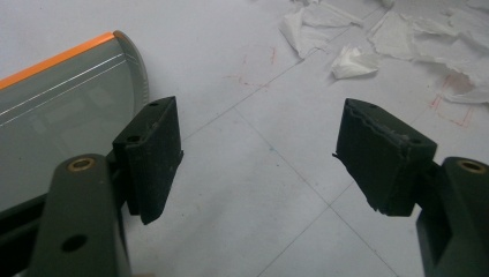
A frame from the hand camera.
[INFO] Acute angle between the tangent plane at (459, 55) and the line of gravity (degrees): 89 deg
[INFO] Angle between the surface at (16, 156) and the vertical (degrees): 88 deg
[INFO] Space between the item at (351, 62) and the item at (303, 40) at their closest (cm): 1.4 cm
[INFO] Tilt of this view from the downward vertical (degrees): 27 deg
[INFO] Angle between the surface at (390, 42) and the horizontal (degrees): 1 deg
